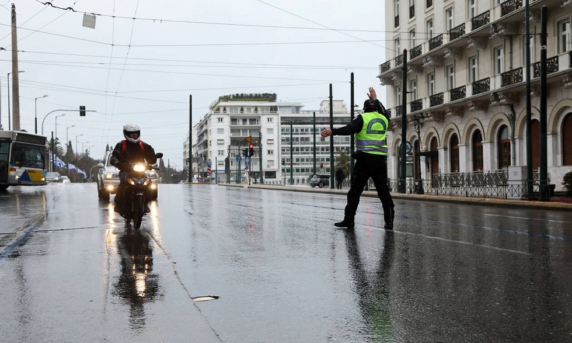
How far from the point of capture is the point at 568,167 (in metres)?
26.0

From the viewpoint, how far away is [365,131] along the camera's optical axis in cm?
928

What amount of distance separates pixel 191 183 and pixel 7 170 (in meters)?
27.8

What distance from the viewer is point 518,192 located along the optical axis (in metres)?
21.3

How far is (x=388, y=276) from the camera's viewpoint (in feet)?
17.4

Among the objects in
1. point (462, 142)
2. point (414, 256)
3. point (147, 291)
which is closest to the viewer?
point (147, 291)

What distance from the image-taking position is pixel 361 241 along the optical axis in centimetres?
768

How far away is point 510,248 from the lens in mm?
6945

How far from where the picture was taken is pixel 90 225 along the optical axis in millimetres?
10281

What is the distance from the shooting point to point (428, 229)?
9.16 m

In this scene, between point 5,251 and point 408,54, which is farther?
point 408,54

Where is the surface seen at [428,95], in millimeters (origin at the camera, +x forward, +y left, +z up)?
(39188, -9571, 5110)

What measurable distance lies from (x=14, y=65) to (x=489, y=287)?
3324 centimetres

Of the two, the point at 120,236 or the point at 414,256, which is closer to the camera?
the point at 414,256

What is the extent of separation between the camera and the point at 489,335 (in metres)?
3.44

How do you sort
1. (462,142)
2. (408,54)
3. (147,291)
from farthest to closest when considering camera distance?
(408,54) → (462,142) → (147,291)

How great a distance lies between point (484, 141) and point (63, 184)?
2777 cm

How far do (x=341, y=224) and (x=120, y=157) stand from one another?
400 cm

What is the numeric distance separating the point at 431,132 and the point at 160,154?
30.9 metres

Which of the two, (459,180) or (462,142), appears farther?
(462,142)

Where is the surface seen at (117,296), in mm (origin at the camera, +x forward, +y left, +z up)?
(4637, 1342, -995)

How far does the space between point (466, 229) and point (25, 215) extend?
30.3 feet

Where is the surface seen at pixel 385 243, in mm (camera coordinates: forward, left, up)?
(7434, -1271, -925)
